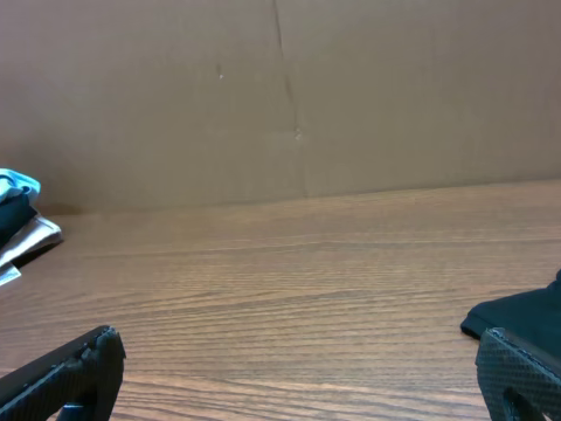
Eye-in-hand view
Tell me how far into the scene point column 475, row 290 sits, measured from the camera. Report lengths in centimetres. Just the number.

37.0

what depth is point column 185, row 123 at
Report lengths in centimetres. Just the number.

63.2

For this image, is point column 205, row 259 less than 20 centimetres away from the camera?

no

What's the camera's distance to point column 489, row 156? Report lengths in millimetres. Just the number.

558

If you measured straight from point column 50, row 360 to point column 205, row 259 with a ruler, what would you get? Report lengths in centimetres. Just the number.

46.3

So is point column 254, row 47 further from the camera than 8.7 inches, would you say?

yes

